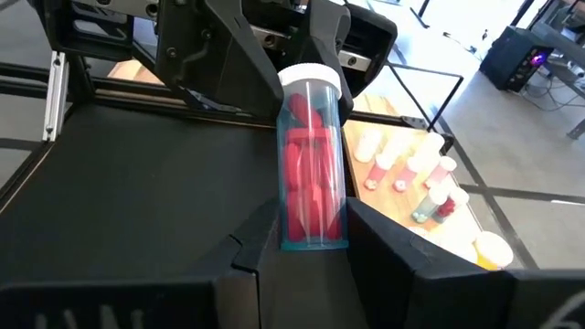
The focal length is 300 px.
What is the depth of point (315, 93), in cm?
11.0
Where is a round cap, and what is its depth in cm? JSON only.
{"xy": [492, 246], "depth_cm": 37.4}
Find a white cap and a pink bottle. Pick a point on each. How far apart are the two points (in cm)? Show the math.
White cap: at (307, 71), depth ≈ 11.1 cm
Pink bottle: at (411, 169), depth ≈ 46.3 cm
Offset across the image ≈ 18.8 cm
Depth offset = 46.3 - 11.1 = 35.2 cm
Straight-line distance = sqrt(offset across the image^2 + depth offset^2) = sqrt(18.8^2 + 35.2^2) = 39.9 cm
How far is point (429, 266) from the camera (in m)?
0.059
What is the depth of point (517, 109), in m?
2.915
